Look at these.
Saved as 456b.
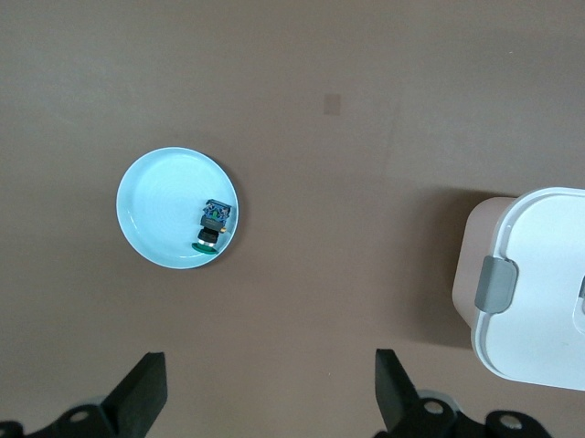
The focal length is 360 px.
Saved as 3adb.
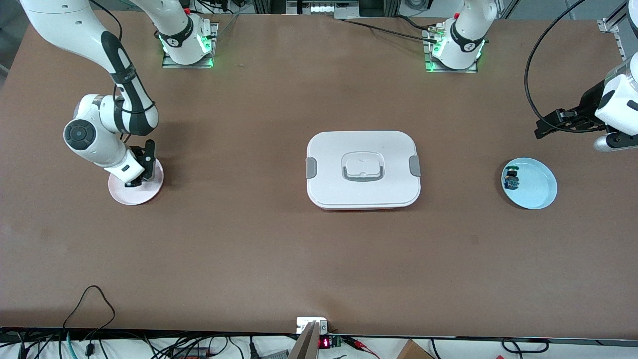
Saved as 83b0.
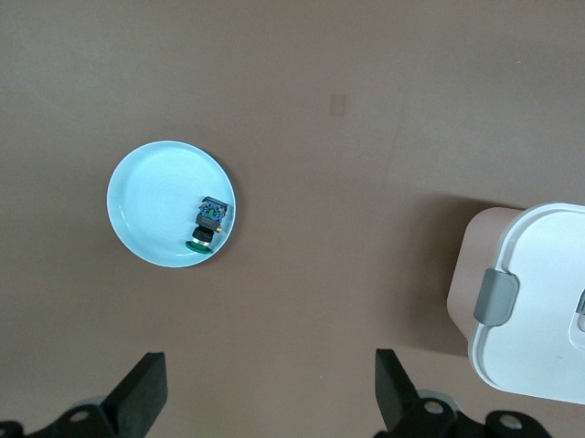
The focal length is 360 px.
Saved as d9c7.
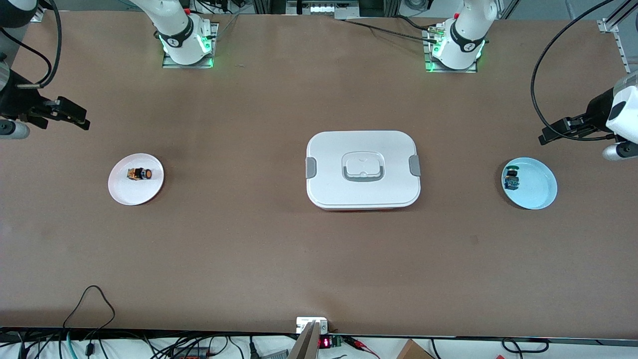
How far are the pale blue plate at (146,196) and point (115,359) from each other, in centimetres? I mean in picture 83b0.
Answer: 27.7
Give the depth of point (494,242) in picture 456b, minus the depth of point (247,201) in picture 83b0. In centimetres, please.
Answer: -12.4
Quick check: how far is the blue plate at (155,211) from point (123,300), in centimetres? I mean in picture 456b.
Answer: 16.2
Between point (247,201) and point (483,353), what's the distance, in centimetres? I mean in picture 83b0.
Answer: 36.5
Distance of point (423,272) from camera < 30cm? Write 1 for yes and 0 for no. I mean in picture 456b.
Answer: 0
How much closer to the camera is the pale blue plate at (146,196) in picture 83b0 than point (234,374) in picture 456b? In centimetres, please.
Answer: 7.9
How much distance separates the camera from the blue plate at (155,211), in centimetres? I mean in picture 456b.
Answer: 54.4
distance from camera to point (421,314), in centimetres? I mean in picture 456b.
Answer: 56.9
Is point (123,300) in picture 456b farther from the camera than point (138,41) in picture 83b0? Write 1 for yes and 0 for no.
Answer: 1
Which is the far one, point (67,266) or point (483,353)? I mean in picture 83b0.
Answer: point (67,266)
